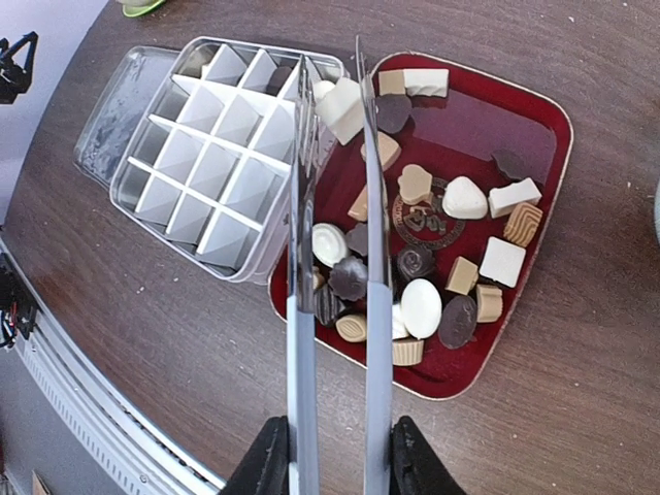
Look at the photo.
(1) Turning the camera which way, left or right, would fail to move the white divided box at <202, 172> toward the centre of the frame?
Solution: right
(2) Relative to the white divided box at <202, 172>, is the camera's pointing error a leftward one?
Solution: no
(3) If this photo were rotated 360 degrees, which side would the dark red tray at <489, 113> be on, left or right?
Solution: right
